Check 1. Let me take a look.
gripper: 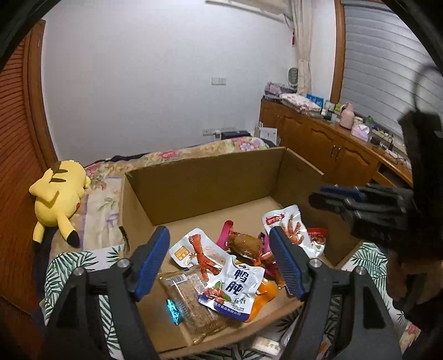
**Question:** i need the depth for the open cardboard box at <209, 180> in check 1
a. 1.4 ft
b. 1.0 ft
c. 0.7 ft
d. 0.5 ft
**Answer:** b. 1.0 ft

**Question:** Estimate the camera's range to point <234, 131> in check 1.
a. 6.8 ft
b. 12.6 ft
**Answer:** a. 6.8 ft

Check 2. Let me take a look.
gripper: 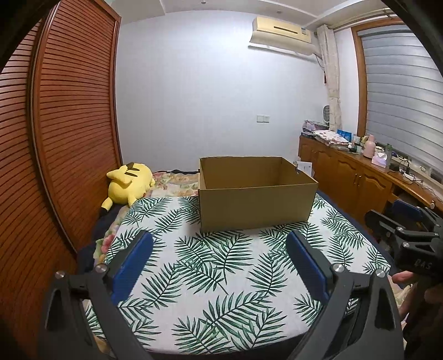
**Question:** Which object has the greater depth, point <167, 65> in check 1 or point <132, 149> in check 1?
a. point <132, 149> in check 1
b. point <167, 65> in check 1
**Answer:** a. point <132, 149> in check 1

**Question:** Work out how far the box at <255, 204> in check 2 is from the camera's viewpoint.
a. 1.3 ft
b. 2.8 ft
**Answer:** a. 1.3 ft

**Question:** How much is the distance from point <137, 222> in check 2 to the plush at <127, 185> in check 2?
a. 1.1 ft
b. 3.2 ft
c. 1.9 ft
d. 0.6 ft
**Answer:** c. 1.9 ft

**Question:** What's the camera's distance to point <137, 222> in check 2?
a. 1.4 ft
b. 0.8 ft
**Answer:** a. 1.4 ft

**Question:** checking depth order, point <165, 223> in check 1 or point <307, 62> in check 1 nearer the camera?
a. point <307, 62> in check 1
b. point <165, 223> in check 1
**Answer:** b. point <165, 223> in check 1

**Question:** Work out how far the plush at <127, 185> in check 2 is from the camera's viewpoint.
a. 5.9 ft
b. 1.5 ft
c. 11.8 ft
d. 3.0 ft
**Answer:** d. 3.0 ft

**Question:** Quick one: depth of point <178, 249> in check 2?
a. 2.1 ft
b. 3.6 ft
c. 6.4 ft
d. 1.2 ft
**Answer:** d. 1.2 ft

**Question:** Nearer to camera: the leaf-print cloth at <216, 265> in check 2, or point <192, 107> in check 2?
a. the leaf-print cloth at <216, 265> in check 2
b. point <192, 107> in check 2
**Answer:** a. the leaf-print cloth at <216, 265> in check 2

